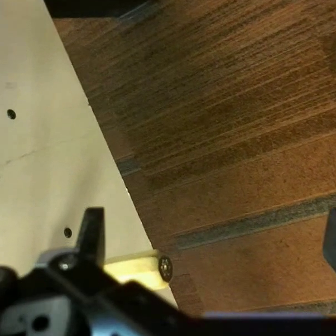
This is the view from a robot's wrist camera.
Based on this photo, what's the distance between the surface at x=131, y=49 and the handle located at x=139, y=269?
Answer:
~1.13 m.
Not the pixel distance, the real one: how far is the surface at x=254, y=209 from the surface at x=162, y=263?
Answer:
~1.08 m.
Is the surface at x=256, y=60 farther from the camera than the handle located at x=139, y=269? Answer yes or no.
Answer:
Yes.
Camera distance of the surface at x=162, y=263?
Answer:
~0.39 m.
